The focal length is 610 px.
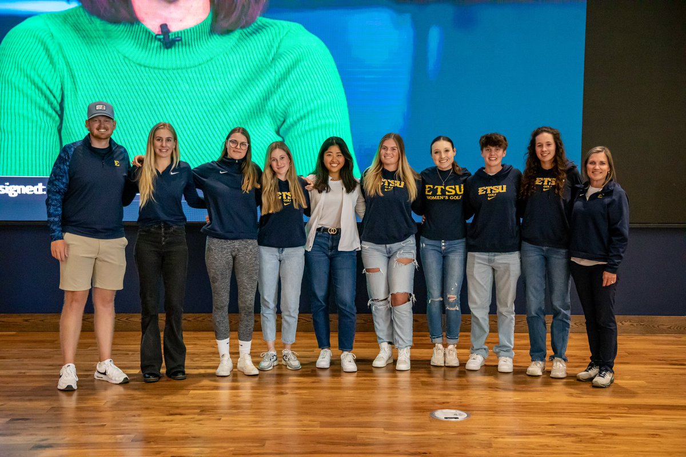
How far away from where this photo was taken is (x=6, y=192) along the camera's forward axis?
4.93 m

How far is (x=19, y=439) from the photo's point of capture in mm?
2627

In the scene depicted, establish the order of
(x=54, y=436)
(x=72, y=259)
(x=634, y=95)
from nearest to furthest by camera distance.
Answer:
(x=54, y=436)
(x=72, y=259)
(x=634, y=95)

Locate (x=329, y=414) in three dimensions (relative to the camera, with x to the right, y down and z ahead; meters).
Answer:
(-0.06, 0.89, 2.95)

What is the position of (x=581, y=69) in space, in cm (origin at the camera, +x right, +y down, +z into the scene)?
(192, -128, 494)

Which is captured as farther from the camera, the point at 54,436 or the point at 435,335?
the point at 435,335

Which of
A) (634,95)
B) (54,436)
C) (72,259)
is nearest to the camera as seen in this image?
(54,436)

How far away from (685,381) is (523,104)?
2.41 meters

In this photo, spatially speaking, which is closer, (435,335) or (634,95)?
(435,335)

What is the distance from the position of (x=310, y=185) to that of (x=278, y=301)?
1658mm

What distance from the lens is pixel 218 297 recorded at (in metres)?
3.60

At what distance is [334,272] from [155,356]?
117 cm

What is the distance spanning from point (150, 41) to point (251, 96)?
0.93m

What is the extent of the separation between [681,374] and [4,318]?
5.05m

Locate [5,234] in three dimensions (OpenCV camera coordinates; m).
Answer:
(-2.76, 0.05, 5.01)

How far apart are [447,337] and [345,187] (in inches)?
46.2

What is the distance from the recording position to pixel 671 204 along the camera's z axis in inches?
197

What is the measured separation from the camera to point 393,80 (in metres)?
5.00

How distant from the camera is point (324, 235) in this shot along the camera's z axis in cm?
377

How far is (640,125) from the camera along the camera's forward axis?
4.97m

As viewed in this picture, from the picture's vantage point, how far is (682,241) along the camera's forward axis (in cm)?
505

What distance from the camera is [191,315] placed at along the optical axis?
5.12 m

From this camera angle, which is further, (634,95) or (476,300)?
(634,95)
